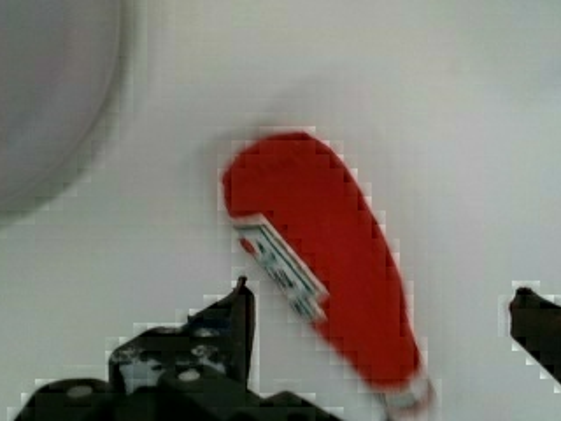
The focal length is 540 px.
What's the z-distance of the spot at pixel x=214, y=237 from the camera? Approximately 27.2 cm.
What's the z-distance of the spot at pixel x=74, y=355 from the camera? Approximately 27.1 cm.
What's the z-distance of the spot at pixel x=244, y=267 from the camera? Approximately 27.0 cm.
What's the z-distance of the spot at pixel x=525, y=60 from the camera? Approximately 27.9 cm.
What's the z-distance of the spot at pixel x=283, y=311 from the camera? Approximately 27.1 cm.
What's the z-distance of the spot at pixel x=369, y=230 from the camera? Approximately 25.3 cm.
